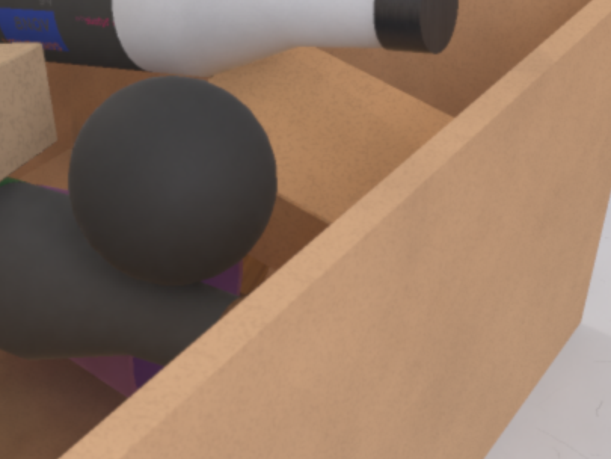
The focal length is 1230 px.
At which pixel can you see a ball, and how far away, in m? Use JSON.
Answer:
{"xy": [172, 180], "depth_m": 0.358}

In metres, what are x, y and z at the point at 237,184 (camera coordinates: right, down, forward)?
(-0.020, -0.013, 0.367)

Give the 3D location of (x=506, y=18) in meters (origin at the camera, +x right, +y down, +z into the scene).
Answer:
(0.083, -0.088, 0.524)

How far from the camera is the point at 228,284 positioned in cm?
51.6

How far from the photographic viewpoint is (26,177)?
2.137 feet

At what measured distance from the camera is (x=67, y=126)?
0.67 metres

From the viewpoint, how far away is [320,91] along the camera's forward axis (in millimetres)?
471

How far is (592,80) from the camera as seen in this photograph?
45.1cm

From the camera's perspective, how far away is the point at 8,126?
1.366 feet

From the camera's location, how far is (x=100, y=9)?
1.479 feet

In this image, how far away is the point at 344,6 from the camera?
0.42 meters
